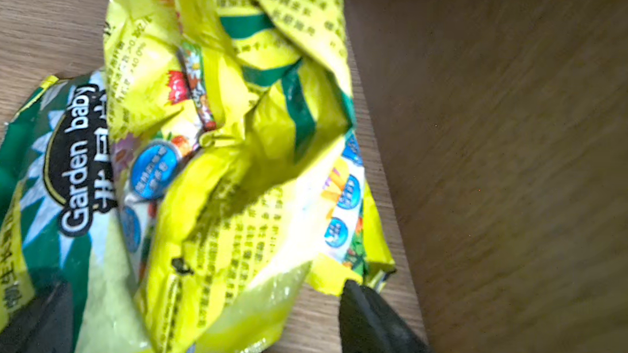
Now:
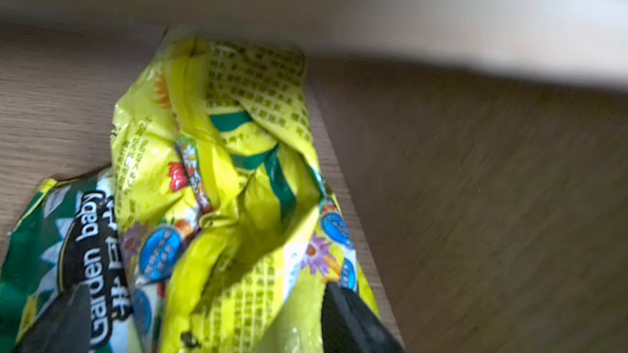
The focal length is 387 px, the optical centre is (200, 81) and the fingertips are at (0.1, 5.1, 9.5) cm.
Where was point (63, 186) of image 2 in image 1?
[62, 82]
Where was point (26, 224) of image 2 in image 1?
[23, 116]
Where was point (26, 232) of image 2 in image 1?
[23, 123]
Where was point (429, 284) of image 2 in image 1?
[445, 204]
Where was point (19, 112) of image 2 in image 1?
[29, 9]
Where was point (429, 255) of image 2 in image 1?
[449, 175]
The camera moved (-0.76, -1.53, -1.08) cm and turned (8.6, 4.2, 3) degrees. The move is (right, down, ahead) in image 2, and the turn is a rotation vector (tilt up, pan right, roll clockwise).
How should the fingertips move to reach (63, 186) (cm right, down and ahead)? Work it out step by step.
Same point in image 1: (62, 82)
Lens distortion: small, but non-square pixels can throw off triangulation
Depth by eye ≈ 15.9 cm
Right of the camera ≈ -5.7 cm
Down from the camera ≈ 4.0 cm
Offset = (right, down, depth) − fingertips = (-5.7, 4.0, 15.9) − (0.1, 5.1, 9.5) = (-5.8, -1.1, 6.4) cm
Would closing now pinch that exact spot? no
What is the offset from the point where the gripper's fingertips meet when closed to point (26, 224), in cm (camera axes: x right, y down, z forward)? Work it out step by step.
Same point in image 1: (23, 116)
Lens distortion: small, but non-square pixels can throw off triangulation
Depth by eye ≈ 15.2 cm
Right of the camera ≈ -6.9 cm
Down from the camera ≈ 5.2 cm
Offset = (right, down, depth) − fingertips = (-6.9, 5.2, 15.2) − (0.1, 5.1, 9.5) = (-7.0, 0.1, 5.7) cm
Would closing now pinch that exact spot? no
